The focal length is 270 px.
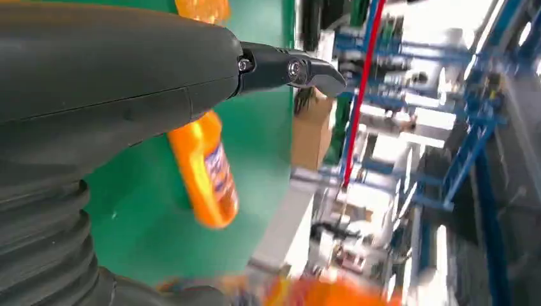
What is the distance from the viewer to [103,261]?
0.350 metres

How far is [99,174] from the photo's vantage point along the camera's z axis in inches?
12.42
